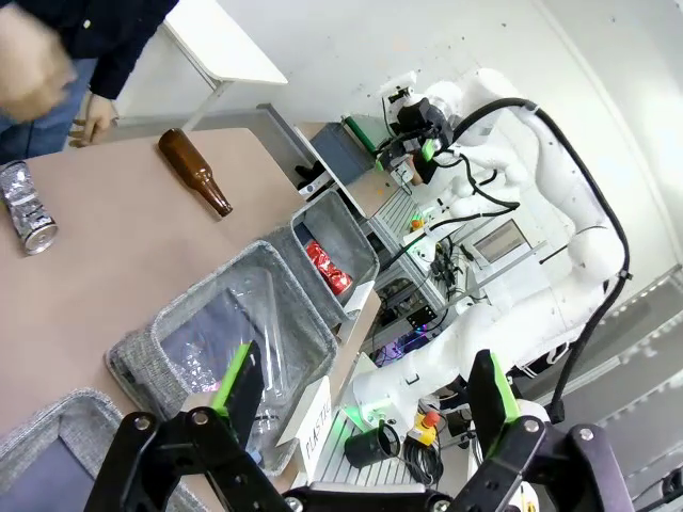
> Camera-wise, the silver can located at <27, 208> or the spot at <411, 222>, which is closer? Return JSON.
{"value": "silver can located at <27, 208>"}
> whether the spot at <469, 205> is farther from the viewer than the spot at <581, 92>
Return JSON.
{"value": false}
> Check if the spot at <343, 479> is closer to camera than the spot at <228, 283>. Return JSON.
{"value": false}
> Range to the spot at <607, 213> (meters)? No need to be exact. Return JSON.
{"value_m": 0.56}
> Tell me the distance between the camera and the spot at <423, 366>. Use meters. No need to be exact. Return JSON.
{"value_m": 0.82}
